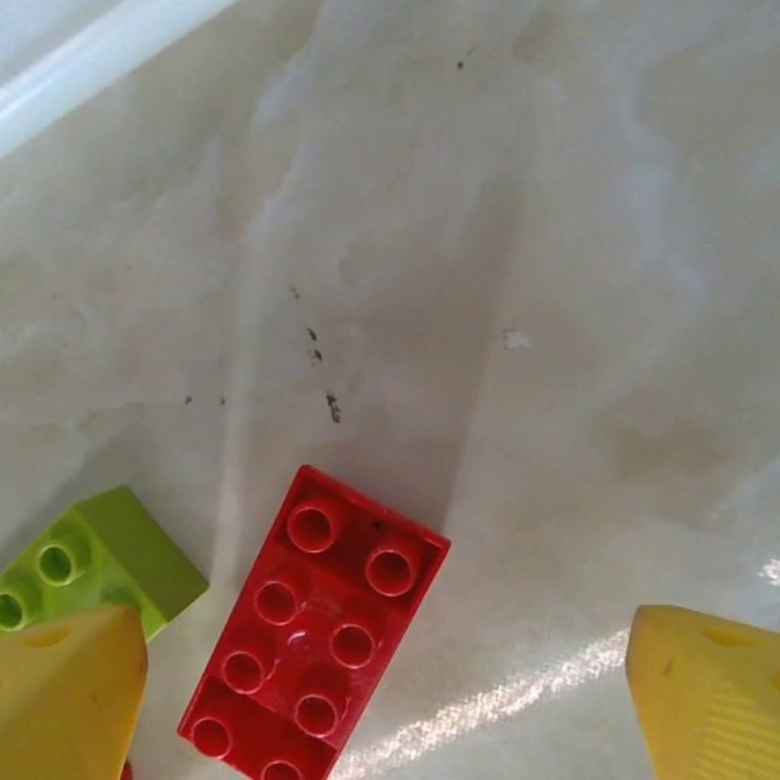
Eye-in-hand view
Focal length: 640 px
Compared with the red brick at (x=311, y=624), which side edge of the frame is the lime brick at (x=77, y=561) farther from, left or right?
right

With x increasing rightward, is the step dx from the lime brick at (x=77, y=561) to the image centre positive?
yes

